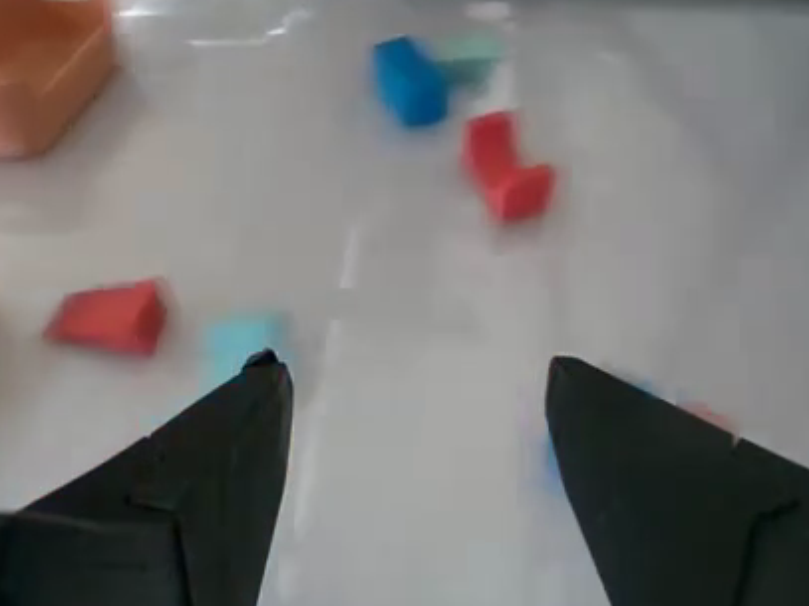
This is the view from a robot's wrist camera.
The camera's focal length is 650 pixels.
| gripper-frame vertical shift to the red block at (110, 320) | 7.1 centimetres down |
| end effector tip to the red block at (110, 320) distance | 23.5 centimetres |
